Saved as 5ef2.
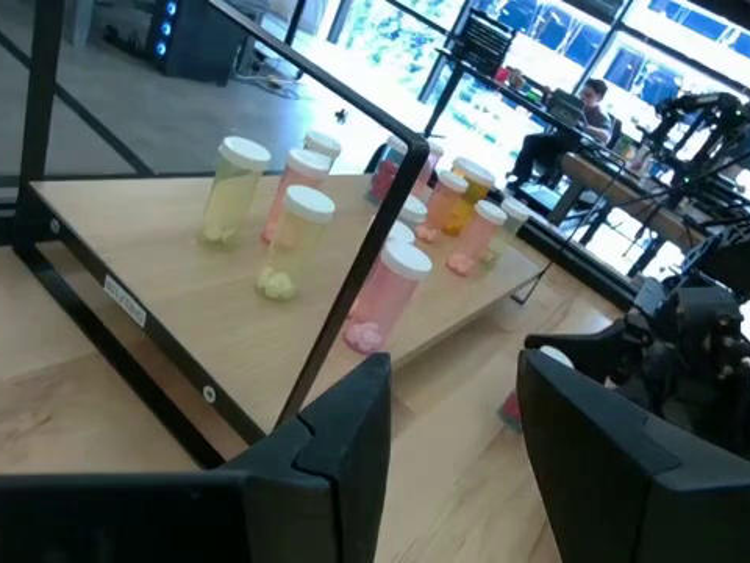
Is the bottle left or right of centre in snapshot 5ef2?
left

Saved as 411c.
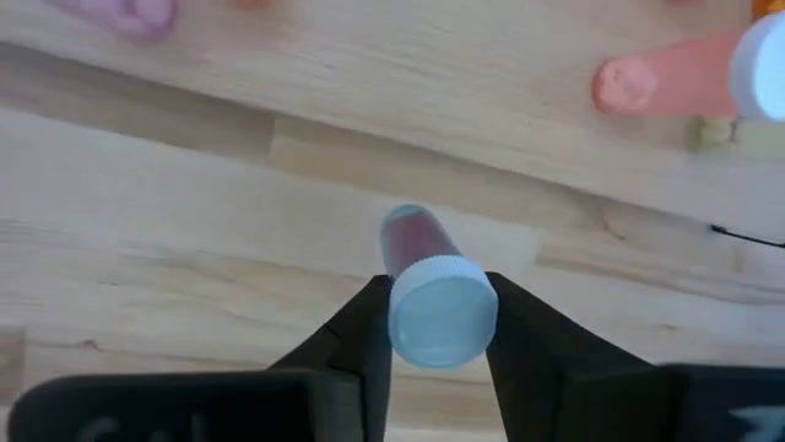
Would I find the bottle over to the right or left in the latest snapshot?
right

